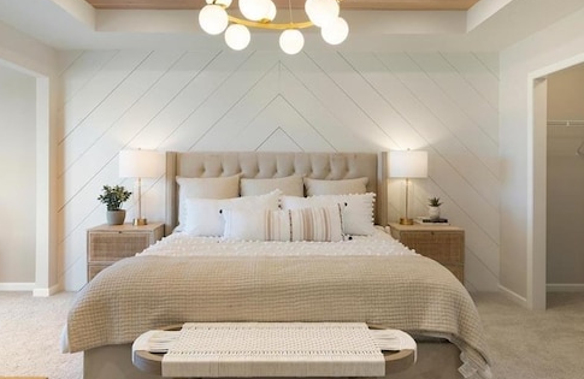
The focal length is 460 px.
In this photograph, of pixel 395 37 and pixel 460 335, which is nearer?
pixel 460 335

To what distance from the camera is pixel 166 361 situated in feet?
5.70

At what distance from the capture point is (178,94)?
4.42 meters

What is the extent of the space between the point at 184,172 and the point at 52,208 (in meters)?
1.33

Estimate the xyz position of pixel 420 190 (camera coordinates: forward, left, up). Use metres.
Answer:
(4.52, -1.27, -0.01)

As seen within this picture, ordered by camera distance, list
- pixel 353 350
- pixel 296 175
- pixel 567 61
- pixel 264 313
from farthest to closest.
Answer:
pixel 296 175 → pixel 567 61 → pixel 264 313 → pixel 353 350

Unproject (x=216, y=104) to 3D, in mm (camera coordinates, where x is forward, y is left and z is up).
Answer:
(4430, 741, 834)

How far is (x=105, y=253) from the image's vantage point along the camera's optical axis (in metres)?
3.85

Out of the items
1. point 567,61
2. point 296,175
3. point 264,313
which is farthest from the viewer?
point 296,175

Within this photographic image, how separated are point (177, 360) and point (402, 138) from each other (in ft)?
11.0

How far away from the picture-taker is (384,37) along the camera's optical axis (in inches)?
157

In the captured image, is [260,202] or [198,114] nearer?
[260,202]

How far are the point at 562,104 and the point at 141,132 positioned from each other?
4086 millimetres

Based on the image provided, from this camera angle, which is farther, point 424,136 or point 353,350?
point 424,136

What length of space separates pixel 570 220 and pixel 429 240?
1637mm

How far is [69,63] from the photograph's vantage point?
4408 millimetres

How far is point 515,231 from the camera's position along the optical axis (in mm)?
4239

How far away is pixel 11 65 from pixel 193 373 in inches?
131

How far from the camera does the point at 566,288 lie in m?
4.52

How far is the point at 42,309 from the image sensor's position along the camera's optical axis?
3.81 metres

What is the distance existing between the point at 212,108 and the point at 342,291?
272 cm

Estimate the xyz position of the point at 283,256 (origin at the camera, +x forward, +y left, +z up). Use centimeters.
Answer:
(267, 5, -39)

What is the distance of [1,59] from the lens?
3598 mm
